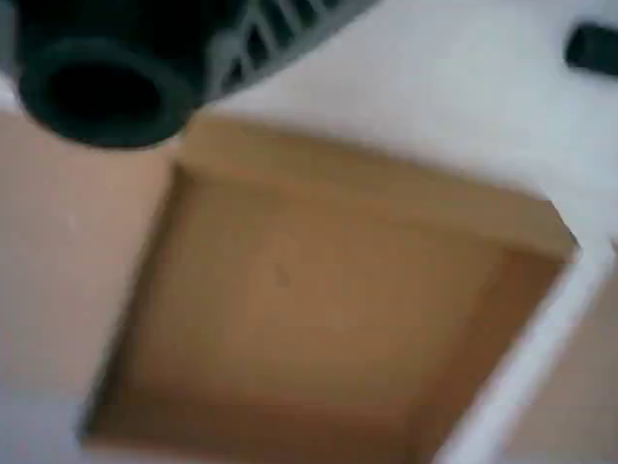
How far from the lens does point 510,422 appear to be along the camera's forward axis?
27.4 centimetres

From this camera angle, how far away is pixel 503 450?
0.273 meters

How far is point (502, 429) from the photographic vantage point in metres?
0.274

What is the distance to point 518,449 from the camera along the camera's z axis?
27.4cm

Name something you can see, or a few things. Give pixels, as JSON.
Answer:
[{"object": "box", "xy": [292, 292]}]

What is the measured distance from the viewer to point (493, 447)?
0.273m

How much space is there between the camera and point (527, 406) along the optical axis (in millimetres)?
274

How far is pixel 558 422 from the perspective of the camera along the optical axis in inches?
10.80

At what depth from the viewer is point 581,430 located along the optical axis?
0.902 ft
